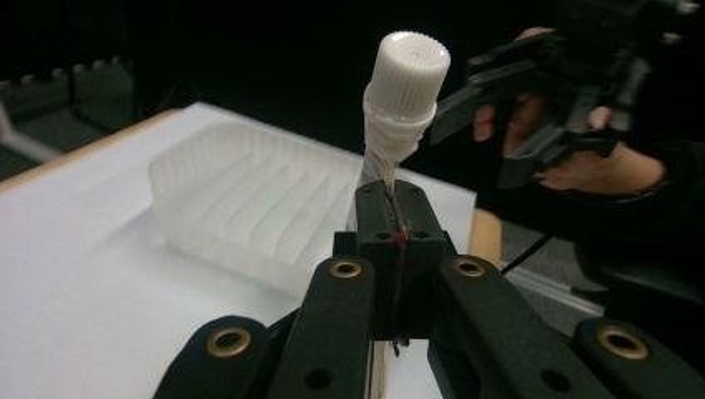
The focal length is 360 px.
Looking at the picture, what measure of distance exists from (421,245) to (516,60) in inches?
8.87

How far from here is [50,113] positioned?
1683mm

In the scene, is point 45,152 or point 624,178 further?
point 45,152

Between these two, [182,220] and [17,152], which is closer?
[182,220]

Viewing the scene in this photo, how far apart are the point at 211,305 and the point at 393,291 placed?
290 millimetres

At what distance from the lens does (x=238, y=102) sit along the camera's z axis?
53.59 inches

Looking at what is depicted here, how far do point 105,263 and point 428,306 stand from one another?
364mm

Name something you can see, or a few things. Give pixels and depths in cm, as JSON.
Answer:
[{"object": "white cap", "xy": [408, 70], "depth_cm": 8.3}]

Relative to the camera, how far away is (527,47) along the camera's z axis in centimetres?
24.9

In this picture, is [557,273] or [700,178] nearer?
[700,178]

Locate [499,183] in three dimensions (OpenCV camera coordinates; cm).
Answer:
(8.0, -0.9, 19.7)

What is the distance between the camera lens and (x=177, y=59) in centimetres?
135.2

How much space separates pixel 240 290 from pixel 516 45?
1.011 ft

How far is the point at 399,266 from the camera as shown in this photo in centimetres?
8.0

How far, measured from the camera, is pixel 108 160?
468mm

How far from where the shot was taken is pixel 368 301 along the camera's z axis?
0.063 m

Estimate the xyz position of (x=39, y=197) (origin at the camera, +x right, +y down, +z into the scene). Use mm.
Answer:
(-347, -3, 396)

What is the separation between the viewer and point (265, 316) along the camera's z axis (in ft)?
1.071
